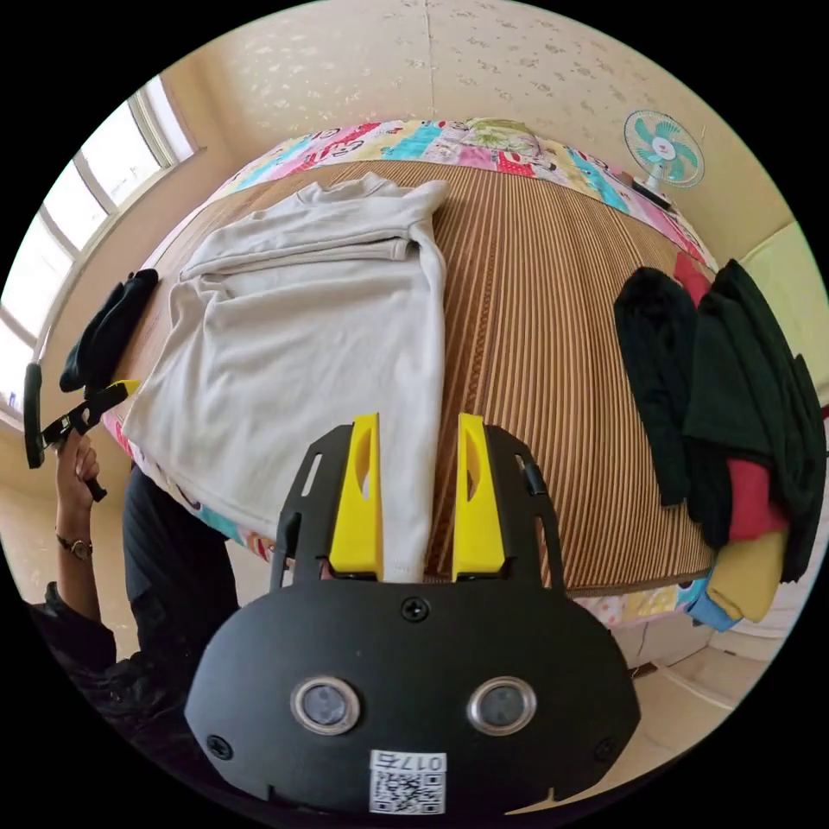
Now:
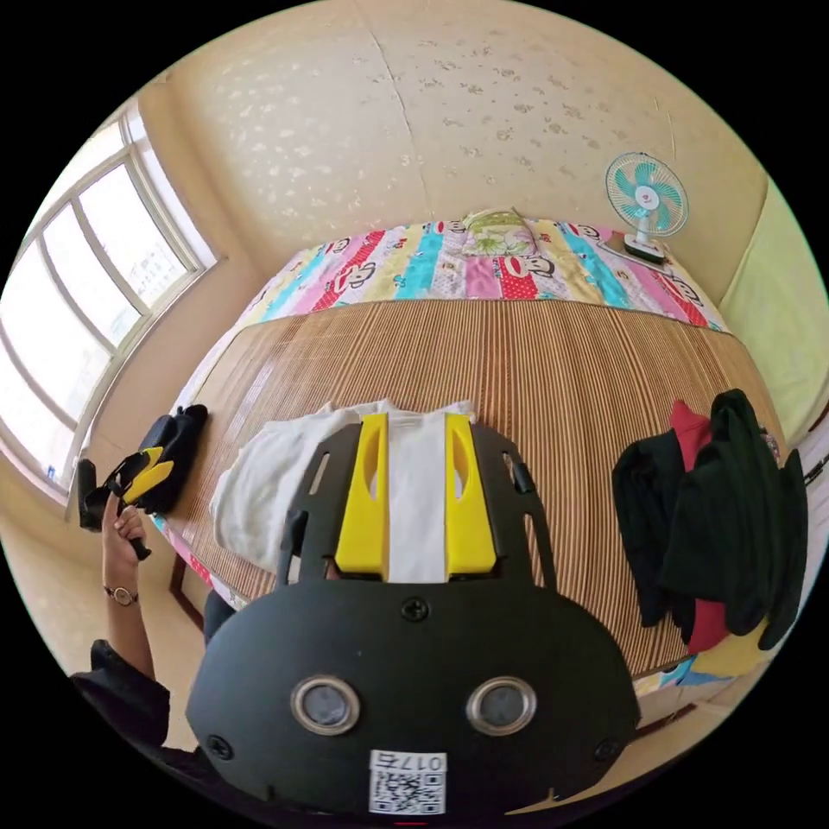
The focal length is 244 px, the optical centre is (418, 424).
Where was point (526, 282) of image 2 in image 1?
[524, 168]
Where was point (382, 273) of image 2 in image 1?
[369, 146]
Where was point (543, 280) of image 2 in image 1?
[542, 170]
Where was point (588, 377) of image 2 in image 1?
[583, 239]
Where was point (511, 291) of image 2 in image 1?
[507, 169]
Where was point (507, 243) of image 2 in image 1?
[510, 142]
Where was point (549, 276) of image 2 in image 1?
[549, 171]
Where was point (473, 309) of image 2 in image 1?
[463, 174]
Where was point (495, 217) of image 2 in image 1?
[502, 122]
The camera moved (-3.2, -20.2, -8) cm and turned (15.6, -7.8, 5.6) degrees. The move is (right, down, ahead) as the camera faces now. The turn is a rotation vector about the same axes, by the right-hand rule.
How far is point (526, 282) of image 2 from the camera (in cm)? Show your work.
Same point in image 1: (524, 168)
Lens distortion: too large to triangulate
Estimated depth ~ 67.9 cm
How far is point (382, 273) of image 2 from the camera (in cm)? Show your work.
Same point in image 1: (369, 146)
Lens distortion: too large to triangulate
Estimated depth ~ 88.4 cm
